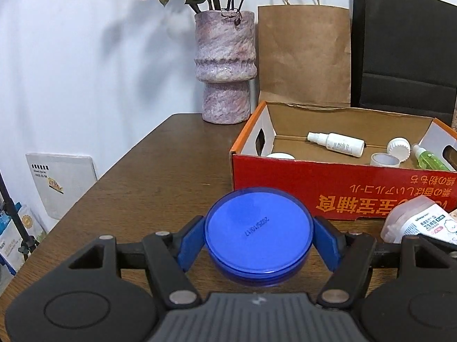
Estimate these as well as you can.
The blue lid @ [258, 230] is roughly 6.0 centimeters across.
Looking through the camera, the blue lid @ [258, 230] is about 14.2 centimeters away.
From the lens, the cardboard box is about 24.2 centimeters away.
